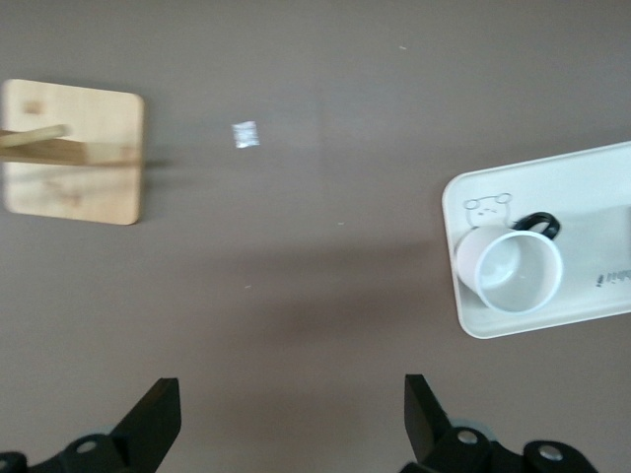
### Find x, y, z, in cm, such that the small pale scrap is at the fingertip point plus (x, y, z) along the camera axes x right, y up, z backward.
(-7.8, 19.2, -30.5)

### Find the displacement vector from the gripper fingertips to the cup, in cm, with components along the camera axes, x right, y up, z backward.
(26.2, 2.9, -33.3)

